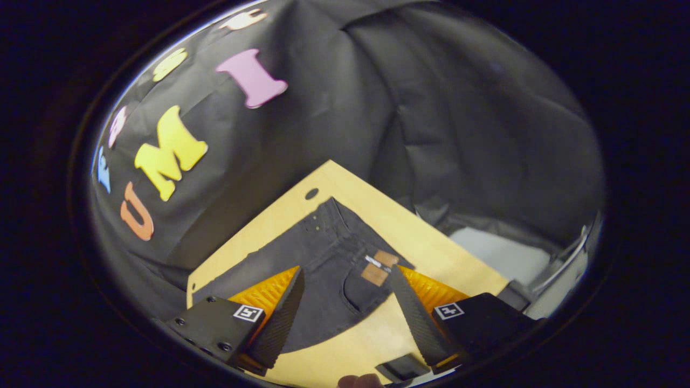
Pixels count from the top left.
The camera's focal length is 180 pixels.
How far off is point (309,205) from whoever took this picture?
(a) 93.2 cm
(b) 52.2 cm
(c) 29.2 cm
b
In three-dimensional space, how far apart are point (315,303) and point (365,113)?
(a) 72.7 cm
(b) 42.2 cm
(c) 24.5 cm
a
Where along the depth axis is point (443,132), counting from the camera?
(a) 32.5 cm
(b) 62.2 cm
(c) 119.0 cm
b
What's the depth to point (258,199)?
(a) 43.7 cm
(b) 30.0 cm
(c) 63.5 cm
c
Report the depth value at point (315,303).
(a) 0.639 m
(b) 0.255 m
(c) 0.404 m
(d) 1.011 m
b
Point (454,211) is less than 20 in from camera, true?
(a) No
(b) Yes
a
